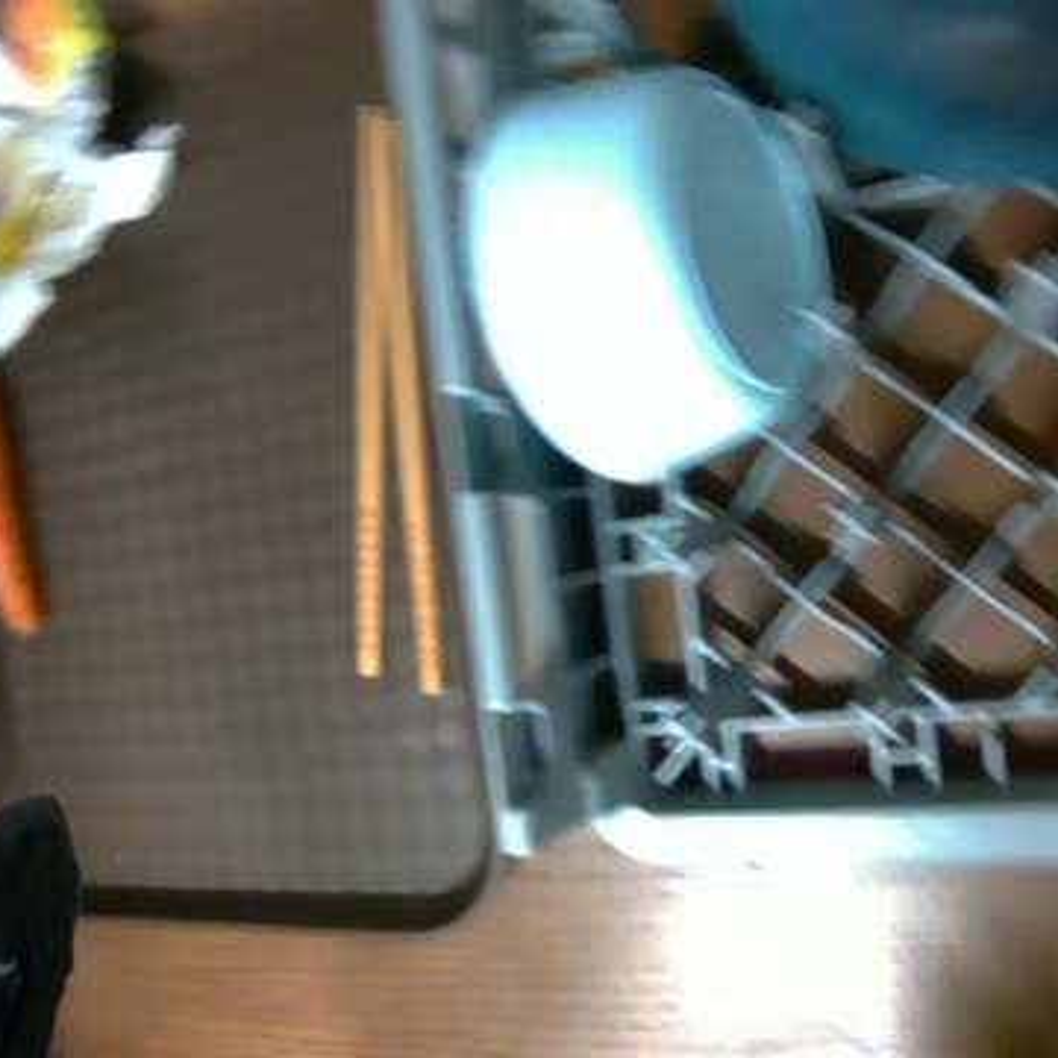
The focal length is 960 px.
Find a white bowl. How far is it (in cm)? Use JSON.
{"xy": [645, 239], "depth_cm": 22.3}
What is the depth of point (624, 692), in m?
0.354
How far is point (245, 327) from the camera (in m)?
0.429
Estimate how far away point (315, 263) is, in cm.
41.3
